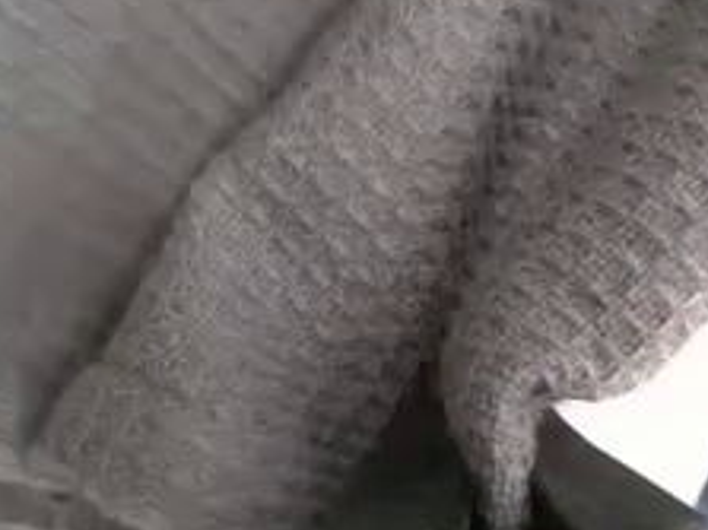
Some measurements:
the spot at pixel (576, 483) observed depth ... 0.082 metres
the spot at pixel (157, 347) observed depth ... 0.110 metres
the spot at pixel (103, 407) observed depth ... 0.111 metres
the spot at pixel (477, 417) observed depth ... 0.091 metres
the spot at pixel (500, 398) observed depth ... 0.092 metres
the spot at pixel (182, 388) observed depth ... 0.109 metres
